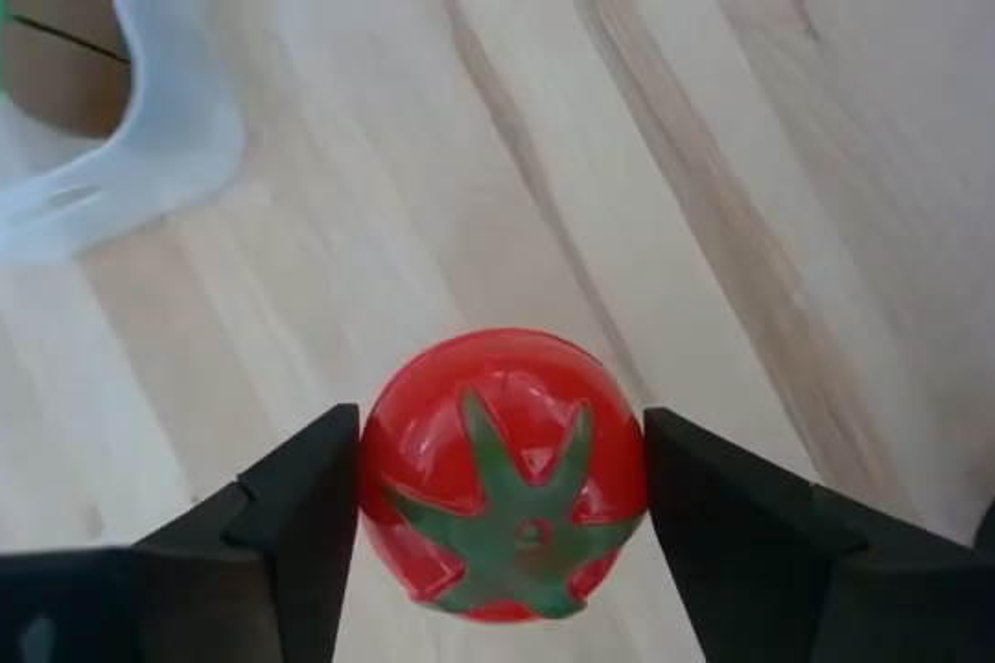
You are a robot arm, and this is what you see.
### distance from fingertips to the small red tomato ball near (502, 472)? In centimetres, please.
I estimate 1.8 cm.

